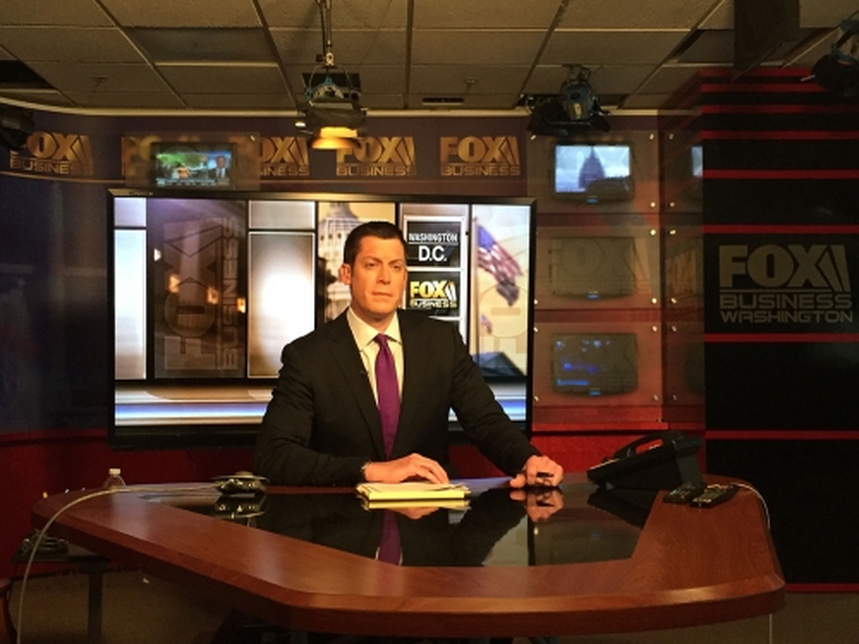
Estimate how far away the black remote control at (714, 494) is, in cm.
220.5
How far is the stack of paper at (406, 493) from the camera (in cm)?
227.7
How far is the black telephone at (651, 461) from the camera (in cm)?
244.7
